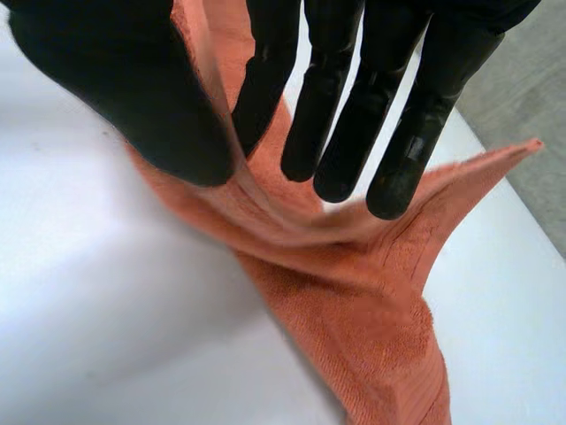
Of pixel 239,266 and pixel 528,18, the lower depth value goes to pixel 239,266.
Of pixel 200,330 and pixel 114,140, the one farther from the camera is pixel 114,140.
Pixel 143,289 appears at a camera distance of 0.224 m.
